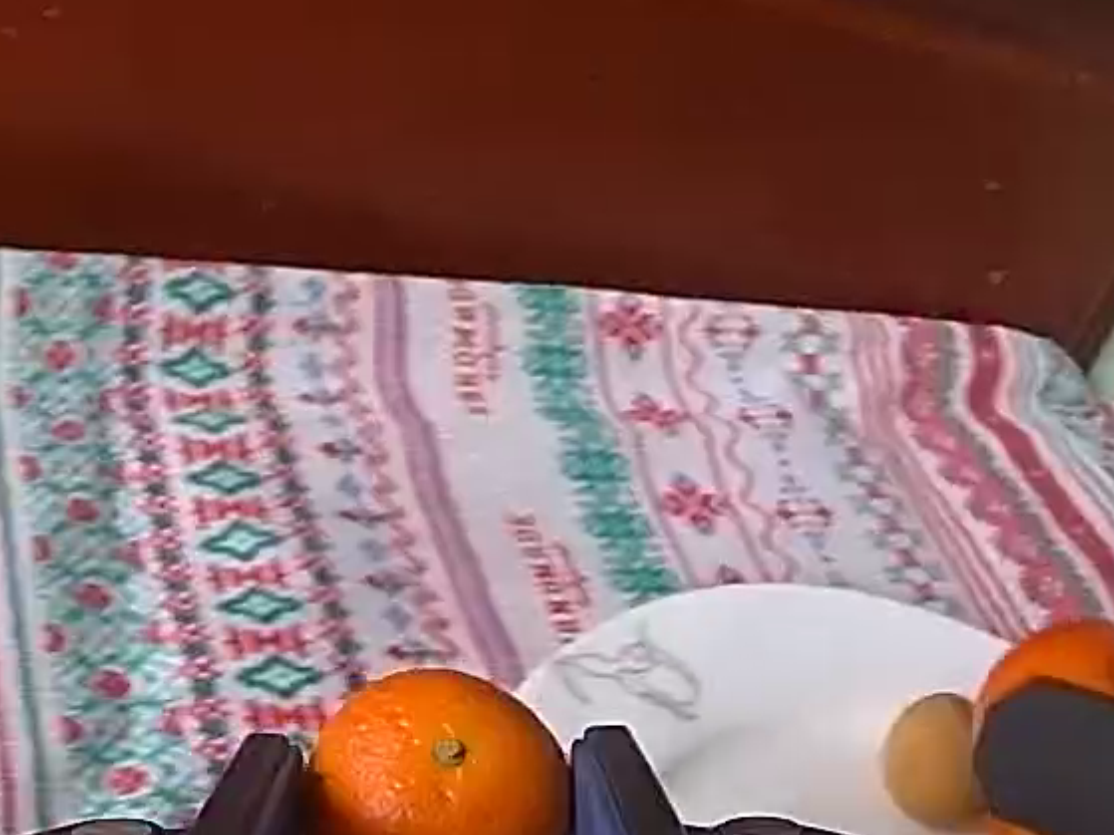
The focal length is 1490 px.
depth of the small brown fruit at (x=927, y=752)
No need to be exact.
Close to 0.29 m.
